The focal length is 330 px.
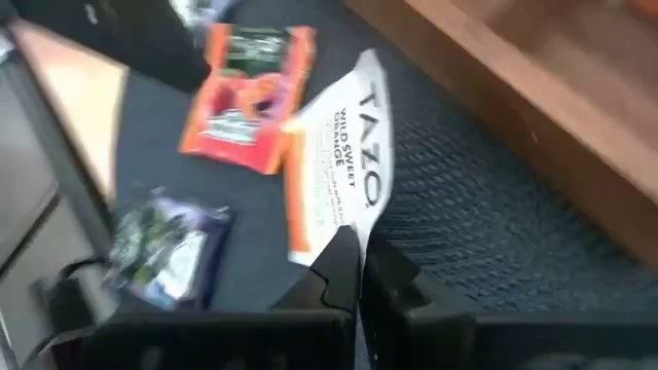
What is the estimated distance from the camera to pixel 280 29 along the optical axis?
181mm

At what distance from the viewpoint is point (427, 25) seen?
10.1cm

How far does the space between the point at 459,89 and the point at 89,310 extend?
0.210 meters

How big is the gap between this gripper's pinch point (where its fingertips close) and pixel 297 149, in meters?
0.061

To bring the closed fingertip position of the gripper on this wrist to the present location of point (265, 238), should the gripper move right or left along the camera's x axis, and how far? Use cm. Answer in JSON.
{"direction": "left", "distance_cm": 4.2}

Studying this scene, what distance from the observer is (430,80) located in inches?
5.71

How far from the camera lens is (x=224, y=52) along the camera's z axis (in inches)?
7.46

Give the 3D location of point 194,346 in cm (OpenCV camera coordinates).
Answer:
(-1.4, 1.7, 3.5)

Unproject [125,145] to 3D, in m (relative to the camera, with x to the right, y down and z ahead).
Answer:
(-0.135, -0.027, 0.220)

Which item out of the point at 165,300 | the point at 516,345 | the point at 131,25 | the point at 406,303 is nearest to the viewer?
the point at 516,345

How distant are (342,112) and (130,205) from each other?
0.162 meters

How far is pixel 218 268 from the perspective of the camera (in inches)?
6.90

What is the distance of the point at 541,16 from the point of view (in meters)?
0.121

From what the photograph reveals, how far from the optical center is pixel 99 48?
0.081m

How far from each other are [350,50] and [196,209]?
4.59 inches

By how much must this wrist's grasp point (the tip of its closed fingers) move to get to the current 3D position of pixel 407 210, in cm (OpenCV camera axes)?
(2.3, -0.8, 3.2)

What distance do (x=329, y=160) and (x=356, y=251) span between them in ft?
0.161

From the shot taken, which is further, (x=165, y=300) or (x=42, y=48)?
(x=42, y=48)

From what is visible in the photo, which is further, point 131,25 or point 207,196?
point 207,196

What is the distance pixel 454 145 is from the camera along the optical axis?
0.451 ft

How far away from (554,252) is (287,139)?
12.0cm

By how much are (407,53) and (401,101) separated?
2.0 centimetres

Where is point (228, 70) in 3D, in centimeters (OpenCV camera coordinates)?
(-5.6, -6.4, 18.6)

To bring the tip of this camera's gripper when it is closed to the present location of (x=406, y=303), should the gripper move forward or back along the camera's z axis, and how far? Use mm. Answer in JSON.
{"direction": "back", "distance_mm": 49}

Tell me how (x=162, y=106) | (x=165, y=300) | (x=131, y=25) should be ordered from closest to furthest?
(x=131, y=25)
(x=165, y=300)
(x=162, y=106)

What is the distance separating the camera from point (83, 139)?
0.242m

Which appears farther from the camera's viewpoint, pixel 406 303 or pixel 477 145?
pixel 477 145
